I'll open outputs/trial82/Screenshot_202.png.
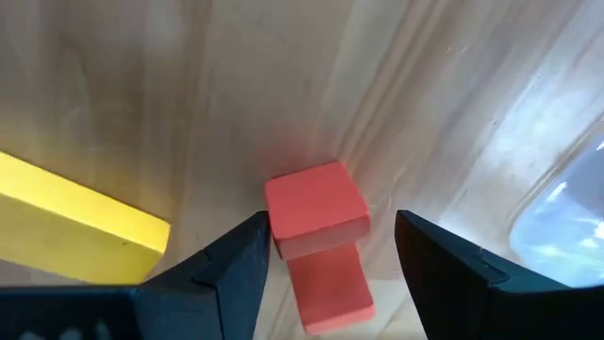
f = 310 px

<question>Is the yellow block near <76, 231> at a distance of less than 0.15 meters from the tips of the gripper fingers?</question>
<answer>yes</answer>
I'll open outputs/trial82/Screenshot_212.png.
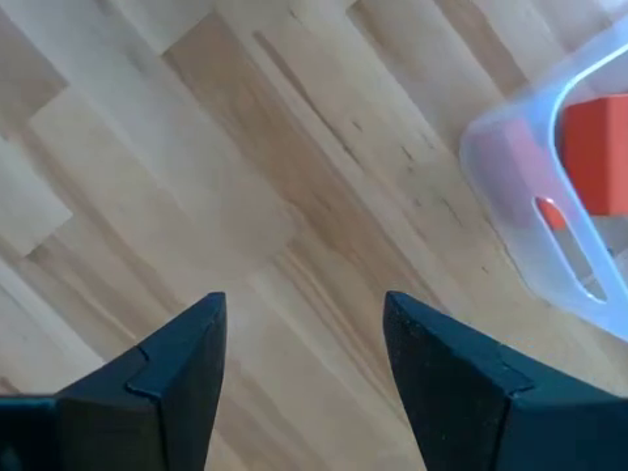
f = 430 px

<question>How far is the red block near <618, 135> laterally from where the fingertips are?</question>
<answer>right by 0.168 meters</answer>
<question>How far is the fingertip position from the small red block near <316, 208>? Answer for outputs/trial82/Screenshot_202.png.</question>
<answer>0.015 meters</answer>
